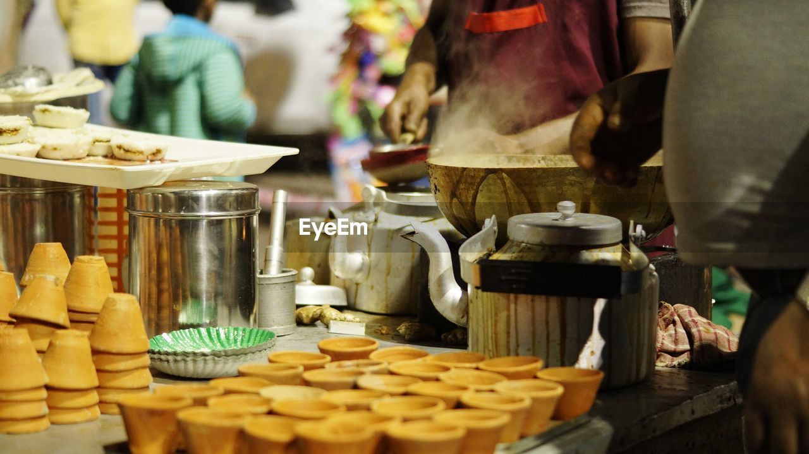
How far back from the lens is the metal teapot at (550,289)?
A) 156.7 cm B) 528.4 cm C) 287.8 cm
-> A
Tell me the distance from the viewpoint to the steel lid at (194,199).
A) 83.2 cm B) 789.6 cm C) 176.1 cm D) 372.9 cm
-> C
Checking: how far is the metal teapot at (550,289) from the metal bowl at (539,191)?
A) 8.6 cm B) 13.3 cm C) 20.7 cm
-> C
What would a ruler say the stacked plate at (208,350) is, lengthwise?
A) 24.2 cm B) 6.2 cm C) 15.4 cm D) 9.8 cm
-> C
